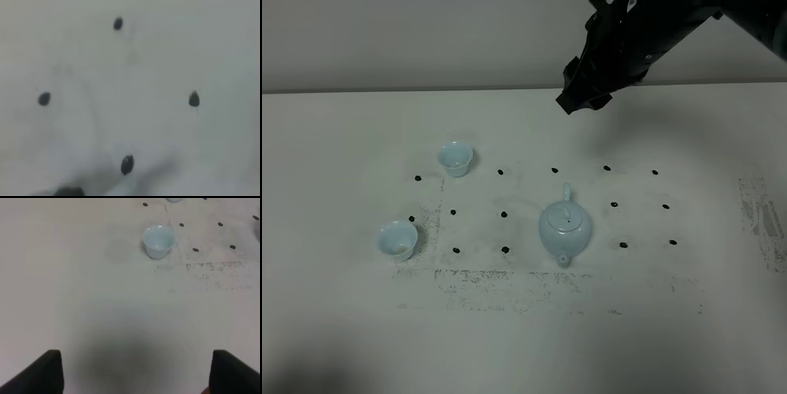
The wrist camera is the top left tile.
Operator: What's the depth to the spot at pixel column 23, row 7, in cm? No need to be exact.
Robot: 37 centimetres.
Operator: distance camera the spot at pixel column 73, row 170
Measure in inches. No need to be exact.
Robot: 14 inches.
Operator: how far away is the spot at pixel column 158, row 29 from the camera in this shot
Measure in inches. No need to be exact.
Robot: 14 inches.
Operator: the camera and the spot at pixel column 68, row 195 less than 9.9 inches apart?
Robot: Yes.
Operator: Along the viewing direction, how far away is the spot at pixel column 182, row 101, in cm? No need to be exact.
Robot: 36 centimetres.
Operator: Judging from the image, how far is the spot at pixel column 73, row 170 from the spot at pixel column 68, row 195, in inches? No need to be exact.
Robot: 10 inches.
